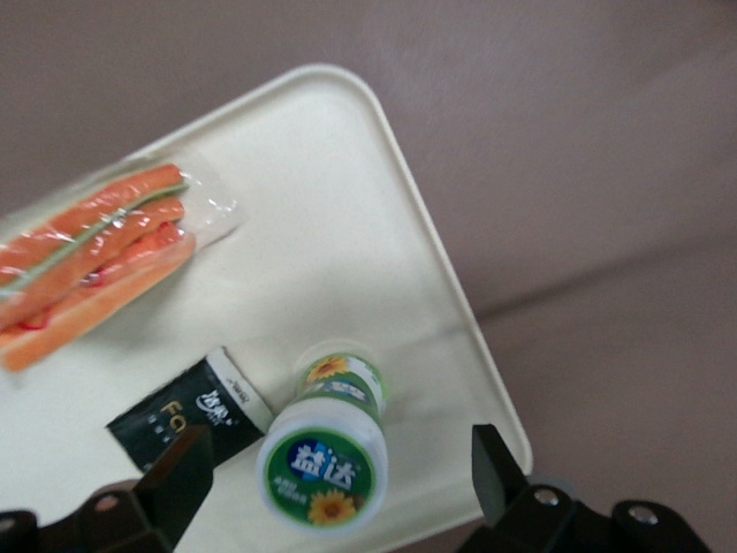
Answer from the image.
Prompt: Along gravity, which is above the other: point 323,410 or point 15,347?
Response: point 15,347

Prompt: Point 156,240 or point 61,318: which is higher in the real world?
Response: point 61,318

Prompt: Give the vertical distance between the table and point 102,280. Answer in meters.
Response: about 0.064 metres

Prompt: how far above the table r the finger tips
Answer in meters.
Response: about 0.103 metres

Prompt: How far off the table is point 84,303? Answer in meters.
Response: about 0.075 metres

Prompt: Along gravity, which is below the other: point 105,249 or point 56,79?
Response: point 56,79

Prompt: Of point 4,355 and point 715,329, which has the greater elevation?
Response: point 4,355

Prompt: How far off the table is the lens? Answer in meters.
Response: about 0.247 metres

